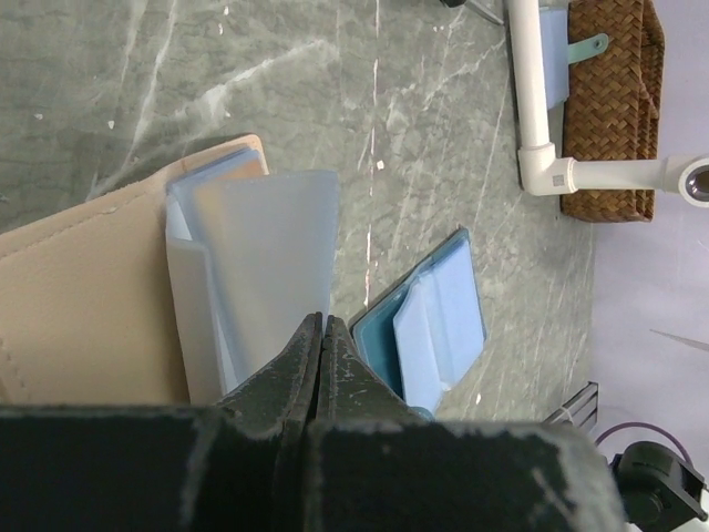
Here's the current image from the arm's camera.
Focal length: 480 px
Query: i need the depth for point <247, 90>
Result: 21.5 centimeters.
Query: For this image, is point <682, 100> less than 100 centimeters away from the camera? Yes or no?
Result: yes
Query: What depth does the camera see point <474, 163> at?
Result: I'd estimate 40.0 centimeters.
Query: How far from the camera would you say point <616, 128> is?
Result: Roughly 55.1 centimeters from the viewpoint.
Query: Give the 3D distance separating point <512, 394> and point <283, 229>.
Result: About 39.8 centimeters, straight-line.
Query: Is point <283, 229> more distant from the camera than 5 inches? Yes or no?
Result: yes
